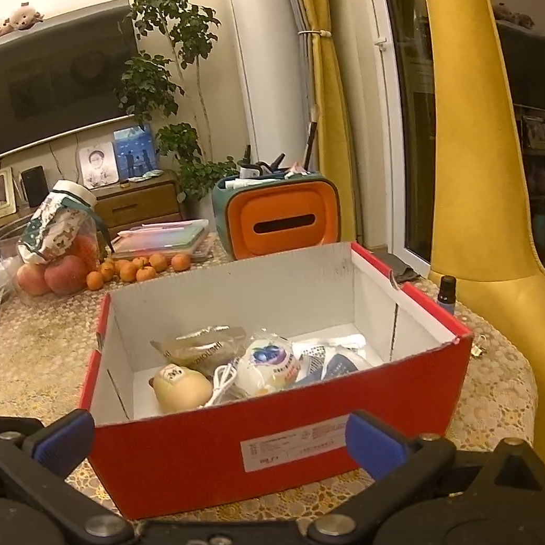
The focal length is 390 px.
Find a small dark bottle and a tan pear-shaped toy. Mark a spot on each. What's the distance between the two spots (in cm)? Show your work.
Small dark bottle: at (447, 292), depth ~ 40.1 cm
Tan pear-shaped toy: at (181, 386), depth ~ 34.0 cm
Offset in the image plane ~ 31.3 cm
Depth offset = 40.1 - 34.0 = 6.1 cm
Total distance = sqrt(offset in the image plane**2 + depth offset**2) = sqrt(31.3**2 + 6.1**2) = 31.9 cm
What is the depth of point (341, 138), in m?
1.468
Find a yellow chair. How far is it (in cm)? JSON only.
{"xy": [518, 279], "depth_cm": 43.1}
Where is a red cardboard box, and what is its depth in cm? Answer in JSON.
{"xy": [283, 462], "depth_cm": 25.8}
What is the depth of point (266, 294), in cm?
42.5
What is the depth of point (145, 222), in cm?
176.0
